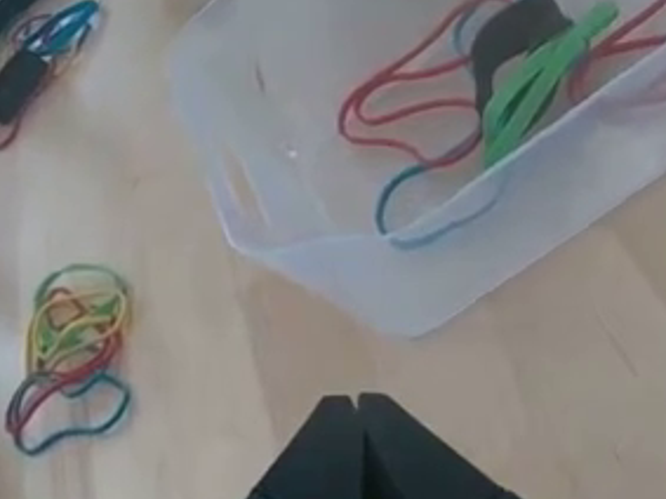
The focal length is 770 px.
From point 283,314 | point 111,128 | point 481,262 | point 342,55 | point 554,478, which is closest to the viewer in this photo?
point 554,478

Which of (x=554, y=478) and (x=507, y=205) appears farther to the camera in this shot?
(x=507, y=205)

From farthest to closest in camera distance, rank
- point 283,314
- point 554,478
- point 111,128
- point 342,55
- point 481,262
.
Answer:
point 111,128, point 342,55, point 283,314, point 481,262, point 554,478

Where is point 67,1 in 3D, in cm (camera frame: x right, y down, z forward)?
(-20.8, -19.3, 59.9)

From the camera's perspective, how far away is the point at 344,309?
0.297 meters

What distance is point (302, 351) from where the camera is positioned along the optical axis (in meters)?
0.300

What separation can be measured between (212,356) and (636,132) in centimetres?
18.5

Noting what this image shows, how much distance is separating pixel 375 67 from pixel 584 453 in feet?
0.674

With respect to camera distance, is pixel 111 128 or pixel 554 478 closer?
pixel 554 478

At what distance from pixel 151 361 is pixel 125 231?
8.9cm

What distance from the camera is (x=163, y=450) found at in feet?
1.026

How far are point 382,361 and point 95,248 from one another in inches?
8.02

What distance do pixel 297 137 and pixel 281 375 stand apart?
12.1 centimetres

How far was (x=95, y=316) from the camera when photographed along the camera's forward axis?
378mm

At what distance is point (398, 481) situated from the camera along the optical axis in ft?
0.255

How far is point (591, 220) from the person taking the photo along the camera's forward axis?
262 mm

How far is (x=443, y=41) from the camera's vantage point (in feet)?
1.127

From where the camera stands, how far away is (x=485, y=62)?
11.74 inches

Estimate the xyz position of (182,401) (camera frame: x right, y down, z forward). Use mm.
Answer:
(-65, 65, 321)

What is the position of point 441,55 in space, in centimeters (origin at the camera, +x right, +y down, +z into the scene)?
(4.5, -8.2, 33.9)

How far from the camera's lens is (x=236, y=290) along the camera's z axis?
1.106ft

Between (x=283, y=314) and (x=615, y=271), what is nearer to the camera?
(x=615, y=271)

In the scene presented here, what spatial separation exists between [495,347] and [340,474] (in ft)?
0.619
